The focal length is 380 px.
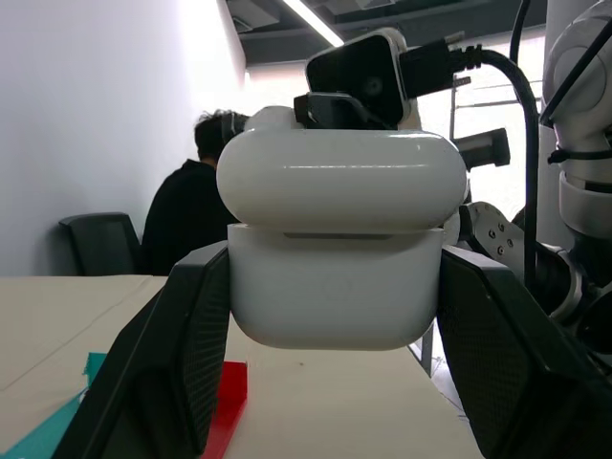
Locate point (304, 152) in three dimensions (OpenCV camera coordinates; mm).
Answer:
(0, -16, 77)

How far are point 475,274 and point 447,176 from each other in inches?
0.82

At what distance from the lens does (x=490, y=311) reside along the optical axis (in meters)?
0.069

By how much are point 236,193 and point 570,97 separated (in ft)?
0.900

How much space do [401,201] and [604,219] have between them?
0.922ft

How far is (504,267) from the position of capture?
0.253ft

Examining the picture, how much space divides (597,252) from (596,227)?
22 mm

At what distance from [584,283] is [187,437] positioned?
1.041ft

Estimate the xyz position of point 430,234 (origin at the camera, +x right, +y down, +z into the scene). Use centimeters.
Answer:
(2.8, 0.1, 8.3)

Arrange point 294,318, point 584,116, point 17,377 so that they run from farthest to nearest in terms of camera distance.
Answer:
1. point 17,377
2. point 584,116
3. point 294,318

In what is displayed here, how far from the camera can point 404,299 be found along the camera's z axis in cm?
8.5

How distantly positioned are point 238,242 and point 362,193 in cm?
3.1

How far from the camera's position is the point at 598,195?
0.268m

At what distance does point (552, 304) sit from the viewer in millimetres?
276

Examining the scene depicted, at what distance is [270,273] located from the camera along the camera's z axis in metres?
0.086

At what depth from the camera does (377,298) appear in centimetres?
8.5

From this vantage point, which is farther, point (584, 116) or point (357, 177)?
point (584, 116)

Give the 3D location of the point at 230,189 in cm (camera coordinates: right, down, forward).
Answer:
(-1.5, -0.9, 7.8)

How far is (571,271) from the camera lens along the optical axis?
28.2 centimetres

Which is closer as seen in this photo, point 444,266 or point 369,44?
point 444,266

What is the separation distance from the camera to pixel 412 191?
0.247 ft

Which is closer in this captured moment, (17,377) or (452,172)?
(452,172)

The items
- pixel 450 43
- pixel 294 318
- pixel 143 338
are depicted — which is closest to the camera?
pixel 143 338
